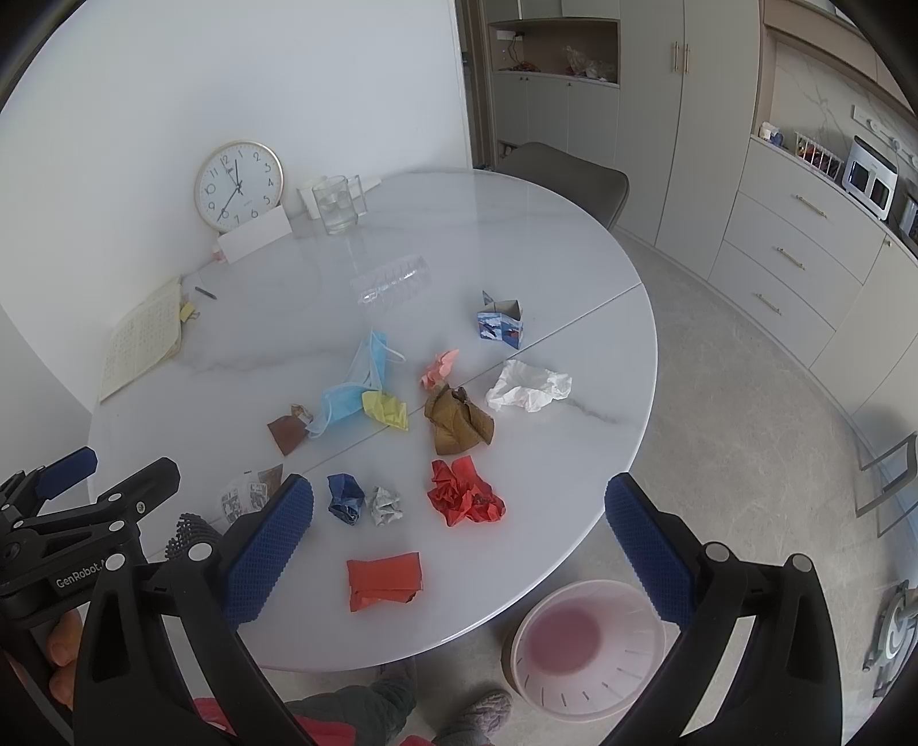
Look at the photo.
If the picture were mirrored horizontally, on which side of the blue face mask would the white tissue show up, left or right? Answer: Left.
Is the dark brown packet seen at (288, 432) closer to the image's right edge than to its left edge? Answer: No.
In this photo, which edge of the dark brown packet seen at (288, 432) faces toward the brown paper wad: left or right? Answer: Right.
